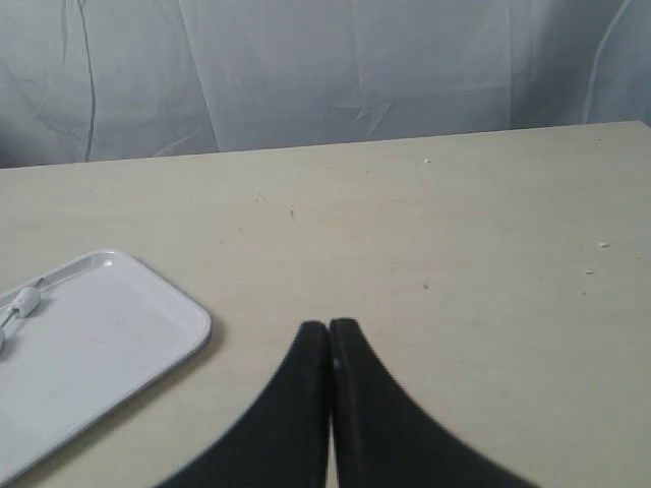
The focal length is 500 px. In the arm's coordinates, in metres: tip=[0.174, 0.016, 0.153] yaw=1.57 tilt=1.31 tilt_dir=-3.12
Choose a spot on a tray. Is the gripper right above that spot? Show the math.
Tray: at (113, 347)
Spot straight below the gripper: below the picture
Gap right in the picture ≈ -0.174 m
Gap up in the picture ≈ 0.179 m
Picture right, in the arm's axes = (cos(yaw), sin(yaw)) = (cos(1.57), sin(1.57)) = (0.001, 1.000)
Picture up, in the arm's axes = (-sin(yaw), cos(yaw)) = (-1.000, 0.001)
Move = gap right × picture right + gap up × picture up = -0.174 × (0.001, 1.000) + 0.179 × (-1.000, 0.001) = (-0.179, -0.174) m
Goal = tip + move = (0.174, 0.016) + (-0.179, -0.174) = (-0.005, -0.158) m
Distance to move = √((-0.179)² + (-0.174)²) = 0.250 m
Lined up (within 0.02 m)? 0.250 ≥ 0.02, so no
